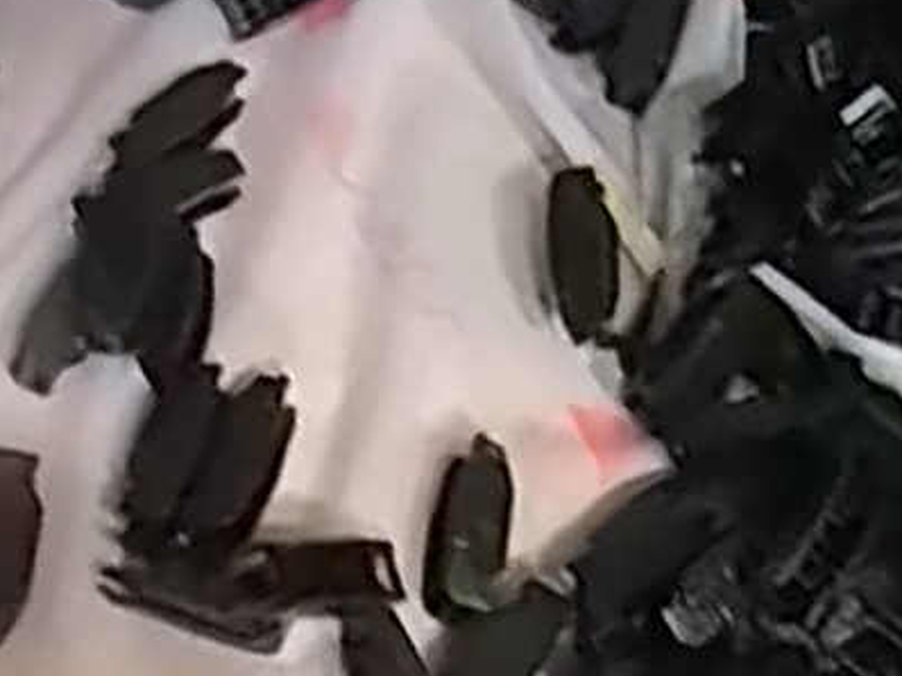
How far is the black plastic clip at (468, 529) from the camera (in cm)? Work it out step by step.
Opposite edges: (475, 438), (460, 622)
True size ≈ 4.9 cm
Size in the image = sqrt((475 - 460)^2 + (622 - 438)^2) = 185 px
Focal length ≈ 1710 px
Depth = focal length * true size / size in the image = 1710 * 4.9 / 185 = 45.3 cm
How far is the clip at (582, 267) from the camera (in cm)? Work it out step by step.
Opposite edges: (583, 167), (582, 345)
True size ≈ 5.1 cm
Size in the image = sqrt((583 - 582)^2 + (345 - 167)^2) = 178 px
Depth = focal length * true size / size in the image = 1710 * 5.1 / 178 = 49.0 cm
